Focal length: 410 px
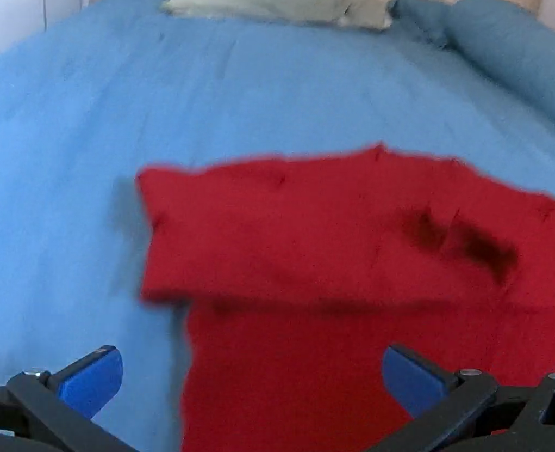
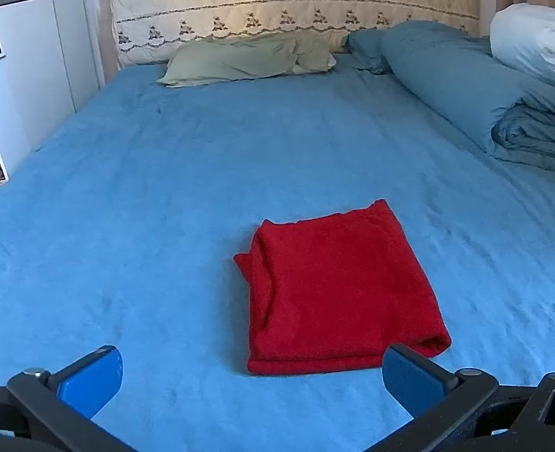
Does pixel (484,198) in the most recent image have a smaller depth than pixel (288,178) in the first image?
No.

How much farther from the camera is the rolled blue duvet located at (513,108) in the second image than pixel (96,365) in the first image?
644 millimetres.

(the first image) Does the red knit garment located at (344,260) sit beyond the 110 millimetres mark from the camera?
Yes.

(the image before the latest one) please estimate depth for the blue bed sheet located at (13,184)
Approximately 287 millimetres.

